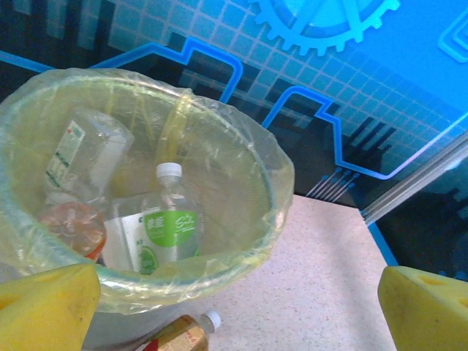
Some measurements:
Query: Excluding the object nearer the left edge of the view, which one remains, the bottle near [95, 142] or the white cap near [170, 168]?
Result: The white cap
Query: Suppose the camera were aimed squarely at the bottle near [95, 142]. Which way, left or right, should it pan to center the white cap near [170, 168]?
Result: Right
